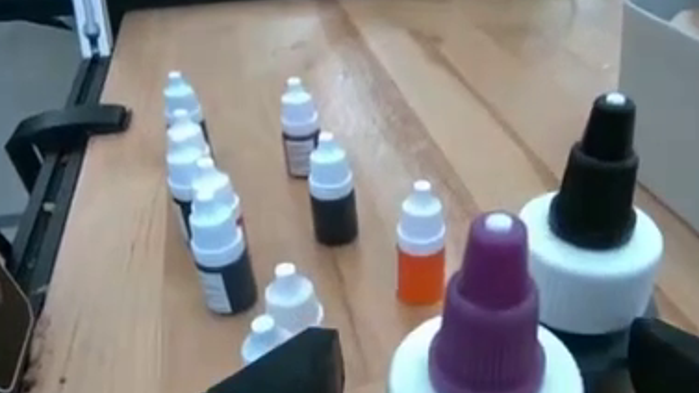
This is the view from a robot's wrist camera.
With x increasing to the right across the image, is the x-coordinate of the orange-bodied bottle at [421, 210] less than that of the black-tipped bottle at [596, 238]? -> yes
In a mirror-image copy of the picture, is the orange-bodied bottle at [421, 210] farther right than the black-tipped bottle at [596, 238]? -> yes
